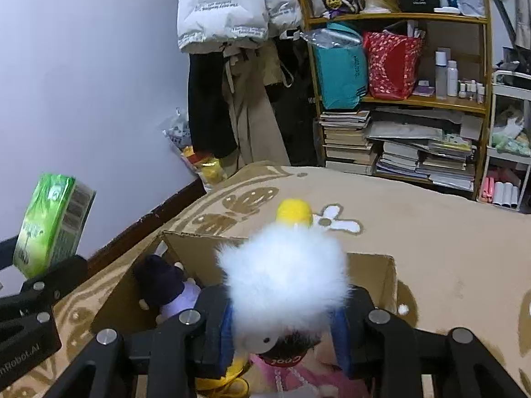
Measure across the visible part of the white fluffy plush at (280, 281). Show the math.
Physical size ≈ 3.9 cm
Edges: (228, 292), (346, 268)
Size in the image = √((346 - 228)² + (292 - 268)²) = 120 px
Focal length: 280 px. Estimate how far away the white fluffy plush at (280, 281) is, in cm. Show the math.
Distance = focal length × physical size / size in the image = 280 × 3.9 / 120 = 9.1 cm
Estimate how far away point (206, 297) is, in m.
0.088
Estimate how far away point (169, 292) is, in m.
0.251
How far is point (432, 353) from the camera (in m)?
0.062
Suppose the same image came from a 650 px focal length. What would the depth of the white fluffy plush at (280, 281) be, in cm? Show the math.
Distance = focal length × physical size / size in the image = 650 × 3.9 / 120 = 21.1 cm
